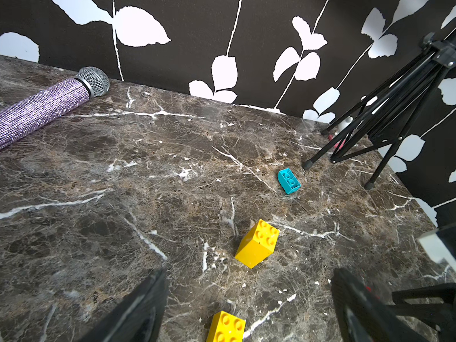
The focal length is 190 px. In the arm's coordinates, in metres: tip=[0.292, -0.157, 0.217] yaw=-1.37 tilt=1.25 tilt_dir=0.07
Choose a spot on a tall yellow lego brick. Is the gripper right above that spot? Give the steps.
Tall yellow lego brick: at (258, 243)
Spot straight below the gripper: (186, 327)
Offset right in the image ≈ 0.064 m
Offset up in the image ≈ 0.075 m
Image right, in the arm's axes = (cos(yaw), sin(yaw)) = (cos(-1.37), sin(-1.37)) = (0.199, -0.980)
Image up, in the arm's axes = (-sin(yaw), cos(yaw)) = (0.980, 0.199)
Move = offset right × image right + offset up × image up = 0.064 × (0.199, -0.980) + 0.075 × (0.980, 0.199) = (0.086, -0.048) m
Goal = tip + move = (0.292, -0.157) + (0.086, -0.048) = (0.378, -0.205) m
Length of the move = √(0.086² + (-0.048)²) = 0.098 m
Lined up (within 0.02 m)? 0.098 ≥ 0.02, so no
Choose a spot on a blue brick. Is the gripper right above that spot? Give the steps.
Blue brick: at (288, 181)
Spot straight below the gripper: (186, 327)
Offset right in the image ≈ 0.166 m
Offset up in the image ≈ 0.241 m
Image right, in the arm's axes = (cos(yaw), sin(yaw)) = (cos(-1.37), sin(-1.37)) = (0.199, -0.980)
Image up, in the arm's axes = (-sin(yaw), cos(yaw)) = (0.980, 0.199)
Move = offset right × image right + offset up × image up = 0.166 × (0.199, -0.980) + 0.241 × (0.980, 0.199) = (0.269, -0.115) m
Goal = tip + move = (0.292, -0.157) + (0.269, -0.115) = (0.561, -0.272) m
Length of the move = √(0.269² + (-0.115)²) = 0.293 m
Lined up (within 0.02 m)? 0.293 ≥ 0.02, so no
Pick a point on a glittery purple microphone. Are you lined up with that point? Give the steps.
Glittery purple microphone: at (89, 83)
Spot straight below the gripper: (186, 327)
Offset right in the image ≈ -0.248 m
Offset up in the image ≈ 0.320 m
Image right, in the arm's axes = (cos(yaw), sin(yaw)) = (cos(-1.37), sin(-1.37)) = (0.199, -0.980)
Image up, in the arm's axes = (-sin(yaw), cos(yaw)) = (0.980, 0.199)
Move = offset right × image right + offset up × image up = -0.248 × (0.199, -0.980) + 0.320 × (0.980, 0.199) = (0.264, 0.307) m
Goal = tip + move = (0.292, -0.157) + (0.264, 0.307) = (0.556, 0.150) m
Length of the move = √(0.264² + 0.307²) = 0.405 m
Lined up (within 0.02 m)? 0.405 ≥ 0.02, so no
